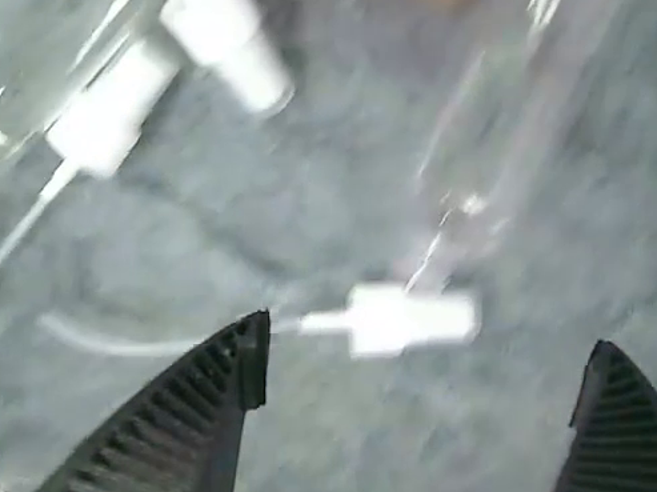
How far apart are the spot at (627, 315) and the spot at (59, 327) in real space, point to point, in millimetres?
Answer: That's roughly 203 millimetres.
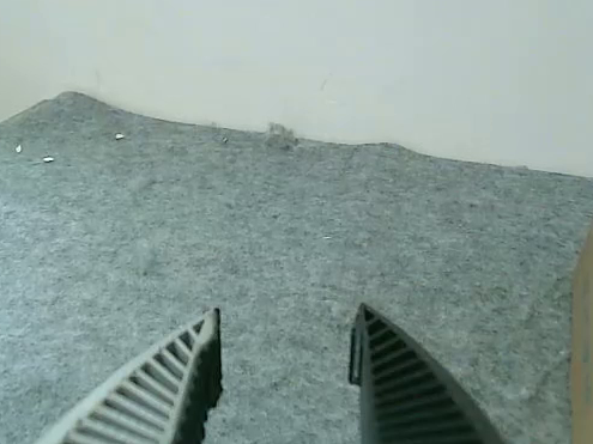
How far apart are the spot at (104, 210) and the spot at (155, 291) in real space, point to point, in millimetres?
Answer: That's roughly 109 millimetres.
